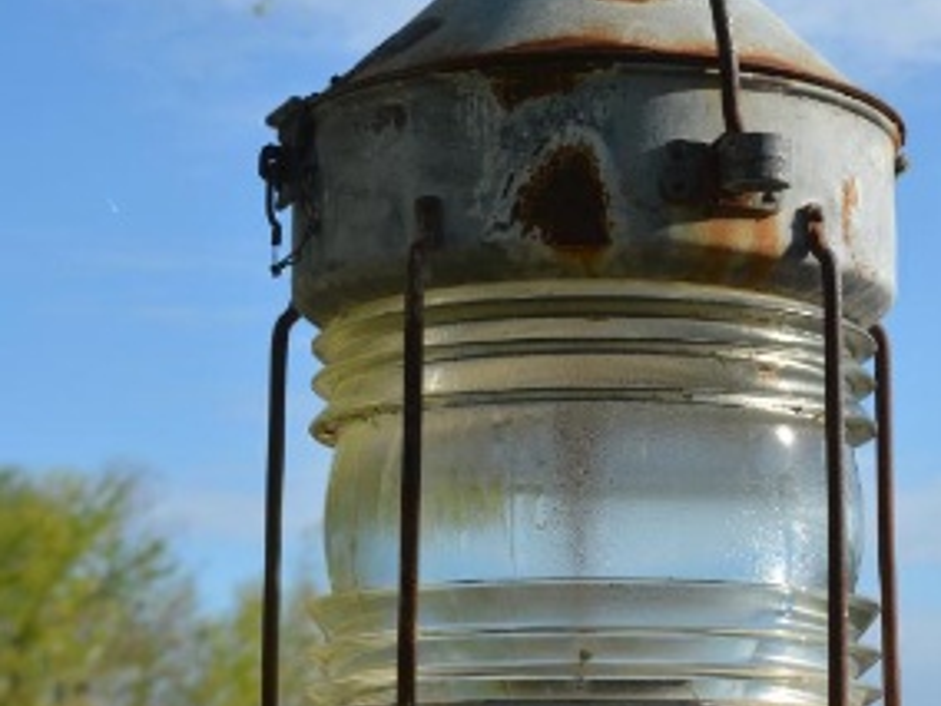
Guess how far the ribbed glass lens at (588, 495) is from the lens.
129.8 centimeters
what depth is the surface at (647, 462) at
130.1 centimeters
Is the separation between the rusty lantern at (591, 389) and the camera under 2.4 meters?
Yes
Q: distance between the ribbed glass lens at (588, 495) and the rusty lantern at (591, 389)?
3.5 centimeters
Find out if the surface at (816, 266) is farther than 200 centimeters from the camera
No
